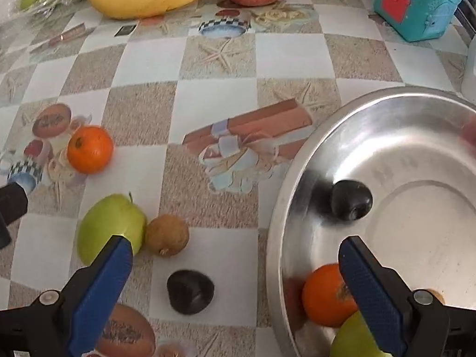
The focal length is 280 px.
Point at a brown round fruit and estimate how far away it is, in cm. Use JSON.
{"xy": [166, 235], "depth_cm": 15.2}
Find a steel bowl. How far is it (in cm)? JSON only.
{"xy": [460, 216], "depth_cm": 15.5}
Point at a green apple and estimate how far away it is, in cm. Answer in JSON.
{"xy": [115, 214], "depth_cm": 14.8}
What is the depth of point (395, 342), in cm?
5.8
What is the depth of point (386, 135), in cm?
18.0
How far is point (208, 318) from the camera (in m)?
0.15
